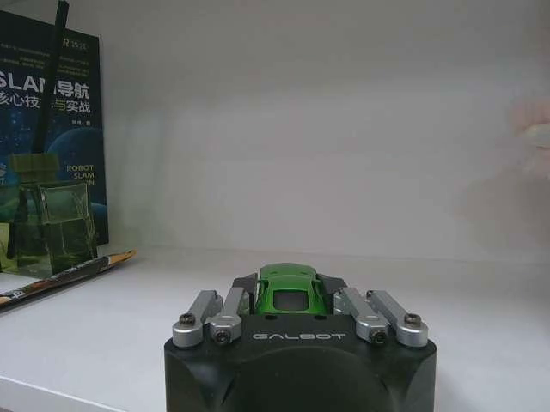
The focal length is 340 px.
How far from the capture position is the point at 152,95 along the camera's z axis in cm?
38.9

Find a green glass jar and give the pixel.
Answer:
(46, 225)

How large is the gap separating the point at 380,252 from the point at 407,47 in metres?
0.18

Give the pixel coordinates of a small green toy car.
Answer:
(290, 292)

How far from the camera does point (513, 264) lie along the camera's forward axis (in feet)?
0.91

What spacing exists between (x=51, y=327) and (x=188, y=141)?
0.23 meters

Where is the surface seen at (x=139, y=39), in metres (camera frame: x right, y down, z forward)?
(-0.152, -0.195, 0.383)

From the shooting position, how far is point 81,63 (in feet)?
1.28

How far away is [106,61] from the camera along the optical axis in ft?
1.33

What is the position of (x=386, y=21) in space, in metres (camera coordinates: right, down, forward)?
(0.098, -0.161, 0.288)

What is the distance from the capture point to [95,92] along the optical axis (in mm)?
407

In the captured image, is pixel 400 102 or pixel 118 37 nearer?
pixel 400 102

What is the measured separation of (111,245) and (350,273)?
0.32 meters

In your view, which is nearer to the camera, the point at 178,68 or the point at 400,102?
the point at 400,102

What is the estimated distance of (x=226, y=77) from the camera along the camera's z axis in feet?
1.15

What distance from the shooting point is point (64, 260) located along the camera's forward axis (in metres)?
0.31

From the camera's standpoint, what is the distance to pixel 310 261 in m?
0.32

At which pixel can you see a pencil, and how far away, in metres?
(65, 276), 0.287 metres

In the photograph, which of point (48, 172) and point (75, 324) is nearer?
point (75, 324)

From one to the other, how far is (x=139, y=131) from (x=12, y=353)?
0.28 metres
